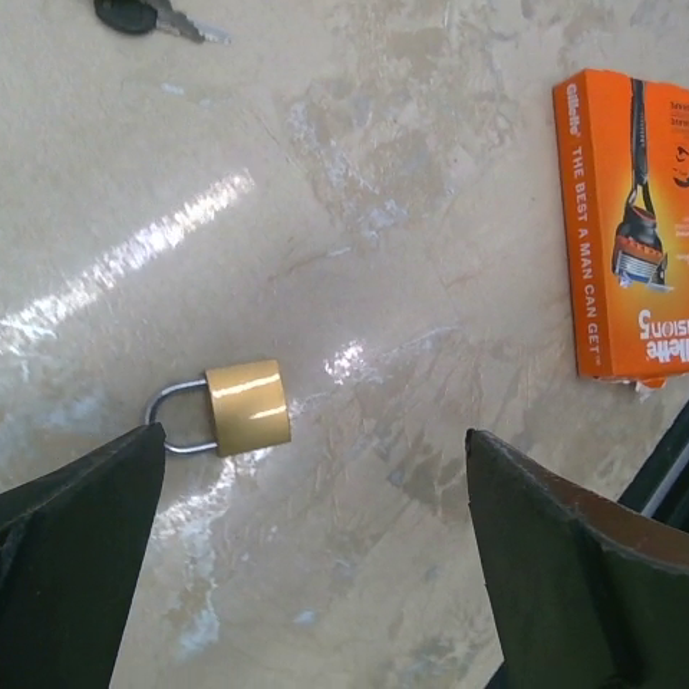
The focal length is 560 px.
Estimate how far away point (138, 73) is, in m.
0.227
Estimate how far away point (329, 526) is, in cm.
25.7
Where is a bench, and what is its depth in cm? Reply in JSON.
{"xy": [450, 86], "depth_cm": 29.8}
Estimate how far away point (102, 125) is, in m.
0.221
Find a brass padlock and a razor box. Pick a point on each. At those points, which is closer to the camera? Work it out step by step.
Brass padlock: pixel (246, 408), depth ≈ 22.8 cm
Razor box: pixel (633, 230), depth ≈ 32.5 cm
Depths: 22.8 < 32.5
Closer: brass padlock
